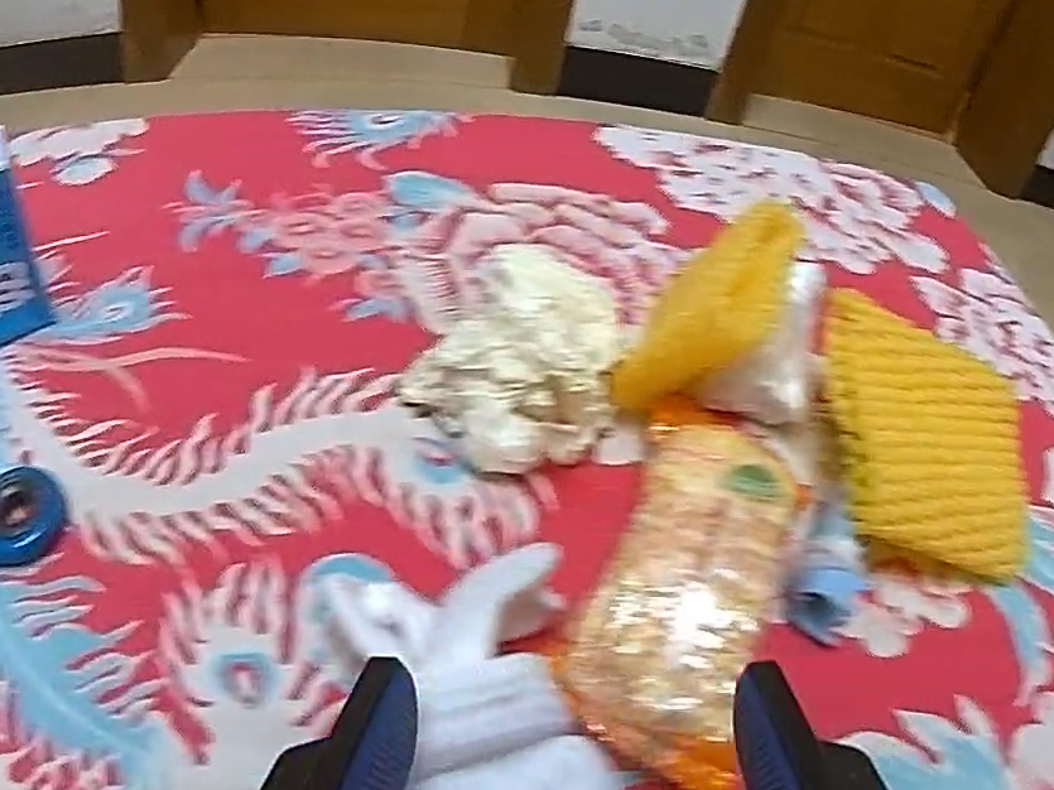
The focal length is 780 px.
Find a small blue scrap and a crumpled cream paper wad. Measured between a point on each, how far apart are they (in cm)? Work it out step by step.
Small blue scrap: pixel (829, 584), depth: about 19.2 cm
Crumpled cream paper wad: pixel (520, 370), depth: about 20.1 cm
Gap in the image plane: about 9.7 cm
Depth gap = 20.1 - 19.2 = 0.9 cm
Straight-line distance = sqrt(gap in the image plane^2 + depth gap^2) = sqrt(9.7^2 + 0.9^2) = 9.7 cm
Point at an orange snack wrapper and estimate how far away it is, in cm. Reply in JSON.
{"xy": [684, 603], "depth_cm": 17.8}
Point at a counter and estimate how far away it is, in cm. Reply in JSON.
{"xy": [192, 780], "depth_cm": 14.7}
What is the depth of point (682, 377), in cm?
21.5
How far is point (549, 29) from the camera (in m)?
1.446
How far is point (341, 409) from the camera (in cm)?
21.9
